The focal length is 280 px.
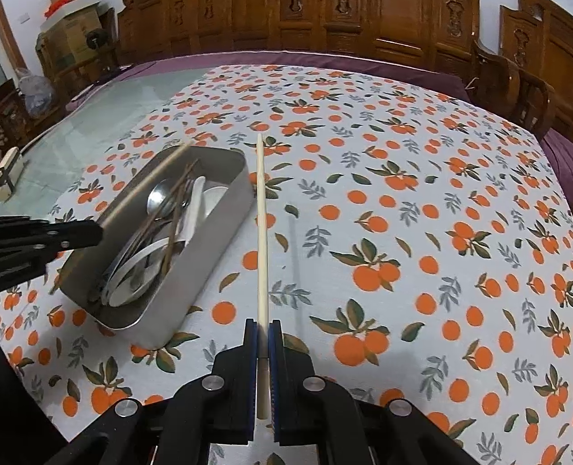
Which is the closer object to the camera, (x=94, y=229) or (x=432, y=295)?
(x=94, y=229)

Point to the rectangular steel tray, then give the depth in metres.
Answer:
(215, 236), 0.241 metres

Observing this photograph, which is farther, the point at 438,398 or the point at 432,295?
the point at 432,295

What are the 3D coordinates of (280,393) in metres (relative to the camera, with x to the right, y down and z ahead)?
(-0.001, 0.048, 0.073)

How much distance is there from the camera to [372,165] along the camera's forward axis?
33.9cm

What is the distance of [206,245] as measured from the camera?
9.06 inches

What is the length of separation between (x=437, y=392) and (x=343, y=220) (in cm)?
18.9

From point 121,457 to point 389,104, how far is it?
56.4 centimetres

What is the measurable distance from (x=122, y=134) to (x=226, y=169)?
1.139ft

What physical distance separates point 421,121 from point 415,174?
16.6 cm

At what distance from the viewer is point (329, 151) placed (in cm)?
36.0

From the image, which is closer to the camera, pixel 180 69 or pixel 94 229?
pixel 94 229

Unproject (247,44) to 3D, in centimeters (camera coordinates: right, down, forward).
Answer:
(-17.4, -96.9, 116.9)

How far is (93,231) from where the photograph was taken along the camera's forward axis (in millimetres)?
183

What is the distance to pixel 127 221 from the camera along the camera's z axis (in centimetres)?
27.5

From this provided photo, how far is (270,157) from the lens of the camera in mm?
358

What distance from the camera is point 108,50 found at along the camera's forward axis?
130.5 centimetres

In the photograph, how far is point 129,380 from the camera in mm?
186
